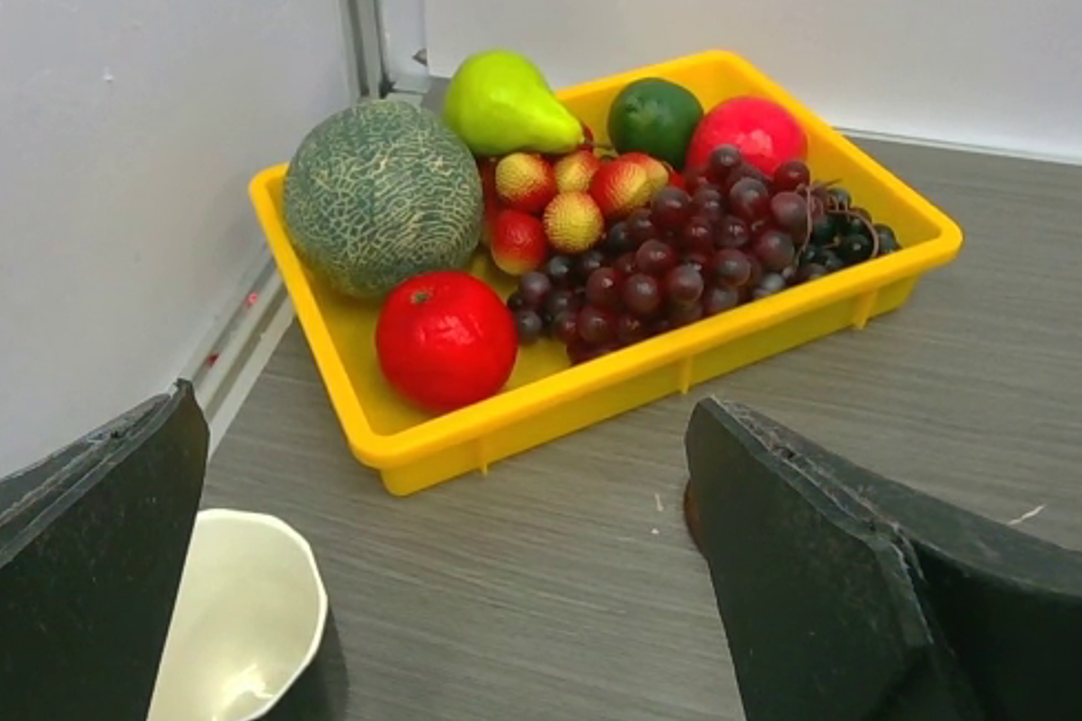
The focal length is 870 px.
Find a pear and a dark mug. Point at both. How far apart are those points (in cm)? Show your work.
Pear: at (501, 102), depth ≈ 52.1 cm
Dark mug: at (251, 686), depth ≈ 37.3 cm
Offset across the image ≈ 31.0 cm
Depth offset = 52.1 - 37.3 = 14.8 cm
Straight-line distance = √(offset across the image² + depth offset²) = √(31.0² + 14.8²) = 34.4 cm
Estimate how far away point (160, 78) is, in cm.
50.0
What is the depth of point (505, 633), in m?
0.402
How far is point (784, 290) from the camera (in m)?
0.484
